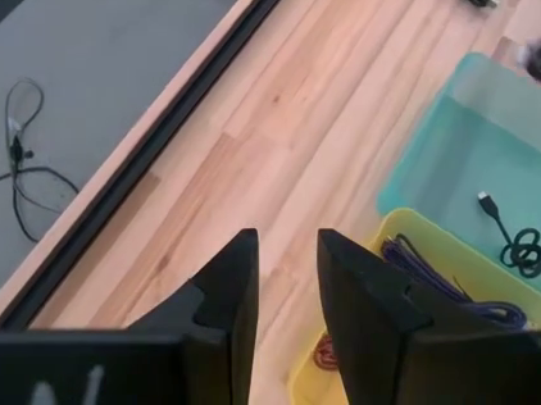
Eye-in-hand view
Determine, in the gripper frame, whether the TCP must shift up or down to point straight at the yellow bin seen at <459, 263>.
In the end effector's frame, pointing straight at the yellow bin seen at <459, 263> requires the gripper to move down.
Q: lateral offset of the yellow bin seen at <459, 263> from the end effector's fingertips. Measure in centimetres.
That's 17.1 centimetres right.
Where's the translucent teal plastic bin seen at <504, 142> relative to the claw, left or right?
I'd say right.
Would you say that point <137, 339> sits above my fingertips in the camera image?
No.
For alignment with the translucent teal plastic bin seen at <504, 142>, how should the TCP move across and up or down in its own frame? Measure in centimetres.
The alignment correction needed for the translucent teal plastic bin seen at <504, 142> in the gripper frame is 26.6 centimetres right and 6.3 centimetres down.
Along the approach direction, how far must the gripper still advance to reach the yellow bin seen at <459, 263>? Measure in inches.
The yellow bin seen at <459, 263>: 8.7 inches.
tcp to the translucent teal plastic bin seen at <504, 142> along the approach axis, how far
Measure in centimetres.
The translucent teal plastic bin seen at <504, 142>: 34.6 centimetres.
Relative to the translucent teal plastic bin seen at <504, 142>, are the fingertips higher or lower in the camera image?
The fingertips are lower in the camera image.
